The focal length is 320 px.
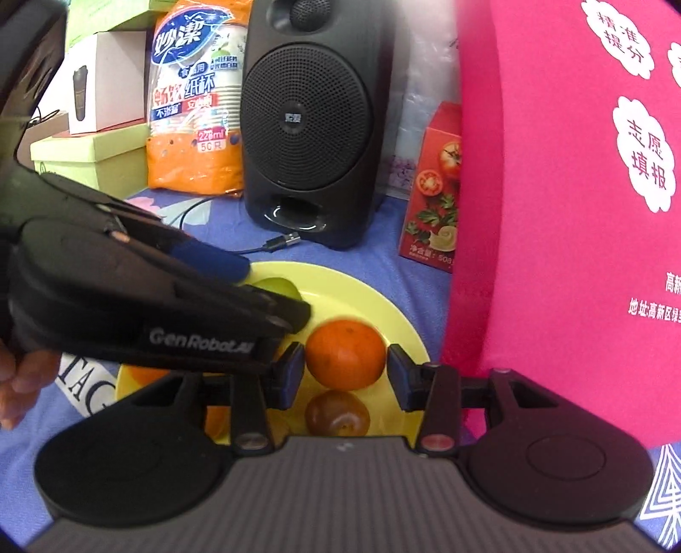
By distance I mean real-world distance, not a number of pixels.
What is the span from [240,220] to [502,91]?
263 mm

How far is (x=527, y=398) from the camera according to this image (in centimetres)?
7.3

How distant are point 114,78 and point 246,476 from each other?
1.689 feet

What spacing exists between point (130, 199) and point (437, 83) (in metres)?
0.389

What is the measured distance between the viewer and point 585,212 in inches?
4.47

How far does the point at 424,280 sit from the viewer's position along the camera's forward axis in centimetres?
25.2

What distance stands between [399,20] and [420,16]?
0.094 metres

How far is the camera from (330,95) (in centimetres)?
20.0

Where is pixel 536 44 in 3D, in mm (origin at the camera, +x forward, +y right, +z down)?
(109, 101, -122)

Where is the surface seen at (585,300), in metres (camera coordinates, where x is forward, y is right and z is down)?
(0.117, 0.113, 0.011)

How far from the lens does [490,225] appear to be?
0.127m

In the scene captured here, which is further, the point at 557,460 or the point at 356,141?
the point at 356,141

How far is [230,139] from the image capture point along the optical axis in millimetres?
306

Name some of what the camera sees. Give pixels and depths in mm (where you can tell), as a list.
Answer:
- dark brown fruit (336, 413): 137 mm
- yellow plate (362, 294): 217 mm
- orange mandarin (346, 355): 121 mm
- green fruit (279, 286)

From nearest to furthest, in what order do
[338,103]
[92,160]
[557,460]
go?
[557,460]
[338,103]
[92,160]

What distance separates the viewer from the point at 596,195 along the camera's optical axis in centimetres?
11.3

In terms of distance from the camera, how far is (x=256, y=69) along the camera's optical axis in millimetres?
208

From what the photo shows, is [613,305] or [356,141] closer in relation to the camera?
[613,305]
